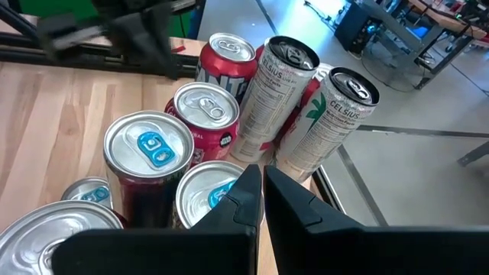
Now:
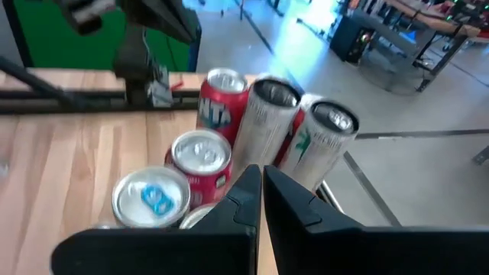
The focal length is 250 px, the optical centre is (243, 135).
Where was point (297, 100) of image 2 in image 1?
[314, 65]
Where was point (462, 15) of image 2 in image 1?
[473, 15]
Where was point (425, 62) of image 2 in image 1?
[426, 60]
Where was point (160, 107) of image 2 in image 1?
[158, 68]
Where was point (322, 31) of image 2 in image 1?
[329, 17]
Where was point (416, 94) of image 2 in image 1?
[414, 91]
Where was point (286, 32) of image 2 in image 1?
[292, 13]
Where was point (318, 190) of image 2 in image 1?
[316, 173]
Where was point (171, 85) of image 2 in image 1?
[171, 48]
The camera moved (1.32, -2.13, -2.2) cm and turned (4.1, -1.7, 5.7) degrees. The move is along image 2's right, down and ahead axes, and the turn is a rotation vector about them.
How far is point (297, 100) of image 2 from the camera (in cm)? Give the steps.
In image 1: (314, 65)
Lens distortion: small
With the camera's turn undone = (314, 65) rotated by (-4.1, 1.7, -5.7) degrees = (314, 76)
Shift in y = 76 - 100 = -24 px
Pixels from centre = 76 - 135 = -59 px
Depth = (focal length * move down - pixels from centre * move ahead) / shift = (250 * (-2.13) - (-59) * (-2.2)) / (-24) = (-532.5 - 129.8) / (-24) = -662.3 / (-24) = 27.6 cm
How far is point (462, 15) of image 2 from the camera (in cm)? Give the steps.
In image 1: (473, 15)
Lens distortion: small
With the camera's turn undone = (473, 15) rotated by (-4.1, 1.7, -5.7) degrees = (466, 11)
Shift in x = 466 - 462 = 4 px, too small to triangulate
Depth ≈ 267.0 cm
